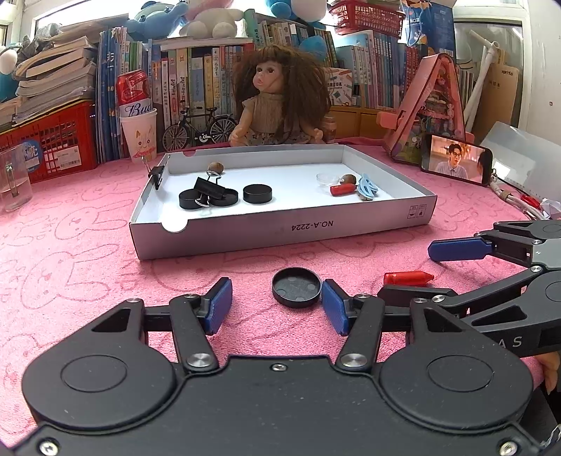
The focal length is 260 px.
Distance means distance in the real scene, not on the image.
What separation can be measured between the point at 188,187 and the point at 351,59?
53.6 centimetres

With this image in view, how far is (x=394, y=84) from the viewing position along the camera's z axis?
2.110 feet

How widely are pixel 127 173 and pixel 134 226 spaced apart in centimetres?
28.7

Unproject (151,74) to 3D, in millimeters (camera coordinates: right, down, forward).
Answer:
(-275, -317, 451)

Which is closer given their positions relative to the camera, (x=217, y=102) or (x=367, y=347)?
(x=367, y=347)

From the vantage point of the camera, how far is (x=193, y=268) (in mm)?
193

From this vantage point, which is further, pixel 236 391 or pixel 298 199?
pixel 298 199

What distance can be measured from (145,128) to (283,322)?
0.444 m

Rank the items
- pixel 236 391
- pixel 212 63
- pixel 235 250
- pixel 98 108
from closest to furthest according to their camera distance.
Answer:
1. pixel 236 391
2. pixel 235 250
3. pixel 98 108
4. pixel 212 63

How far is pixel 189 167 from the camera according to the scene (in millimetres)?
386

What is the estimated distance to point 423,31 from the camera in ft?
1.869

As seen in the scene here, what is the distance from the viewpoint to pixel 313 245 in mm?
223

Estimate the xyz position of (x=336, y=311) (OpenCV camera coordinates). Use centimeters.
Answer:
(2.7, 4.2, 11.5)

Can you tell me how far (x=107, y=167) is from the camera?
44.4cm

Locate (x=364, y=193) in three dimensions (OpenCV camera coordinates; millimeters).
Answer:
(106, -35, 313)

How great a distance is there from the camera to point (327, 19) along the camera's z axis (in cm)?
60.1

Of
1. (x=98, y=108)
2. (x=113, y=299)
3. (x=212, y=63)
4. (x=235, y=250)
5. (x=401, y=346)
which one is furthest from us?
(x=212, y=63)

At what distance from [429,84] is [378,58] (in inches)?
10.39

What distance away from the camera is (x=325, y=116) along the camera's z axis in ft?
1.764

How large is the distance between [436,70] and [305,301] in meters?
0.501

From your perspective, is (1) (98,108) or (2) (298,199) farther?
(1) (98,108)

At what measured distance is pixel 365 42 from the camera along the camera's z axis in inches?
21.45

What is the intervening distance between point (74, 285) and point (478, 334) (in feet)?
0.823
